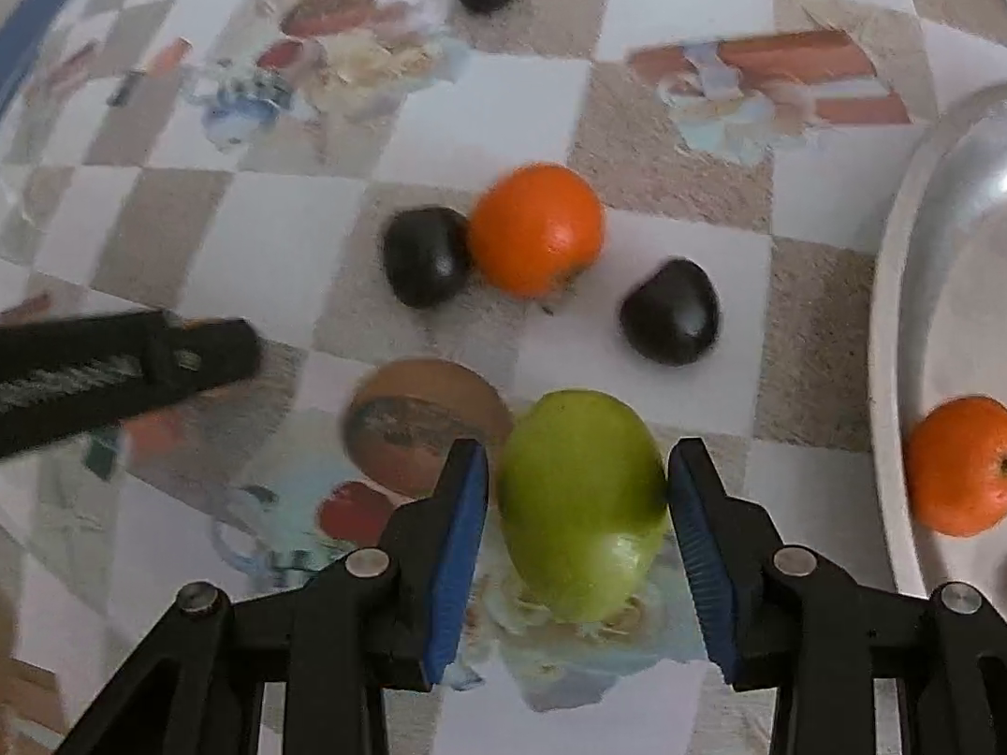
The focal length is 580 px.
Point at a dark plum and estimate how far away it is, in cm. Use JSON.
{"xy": [425, 256], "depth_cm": 15.0}
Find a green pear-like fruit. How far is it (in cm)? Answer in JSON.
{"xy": [580, 489], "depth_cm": 11.2}
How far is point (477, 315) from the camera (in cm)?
16.4
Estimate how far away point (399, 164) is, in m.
0.19
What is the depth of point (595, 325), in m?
0.16
